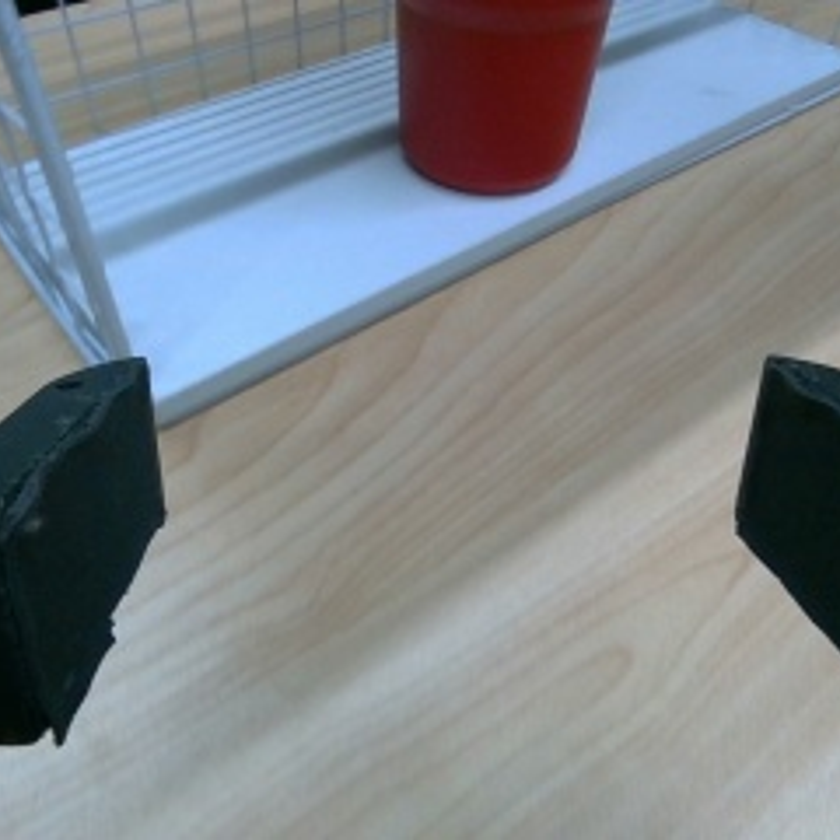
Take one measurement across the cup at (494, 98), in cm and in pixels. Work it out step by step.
Actual size ≈ 7.2 cm
Edges: (400, 98), (586, 98)
Apparent size = 586 - 400 = 186 px
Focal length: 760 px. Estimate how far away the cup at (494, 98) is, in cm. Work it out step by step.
Distance from the camera = focal length × actual size / apparent size = 760 × 7.2 / 186 = 29.4 cm
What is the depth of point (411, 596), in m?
0.209
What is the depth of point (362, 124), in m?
0.341
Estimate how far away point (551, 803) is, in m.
0.175
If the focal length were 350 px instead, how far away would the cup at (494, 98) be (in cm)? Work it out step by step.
Distance from the camera = focal length × actual size / apparent size = 350 × 7.2 / 186 = 13.5 cm
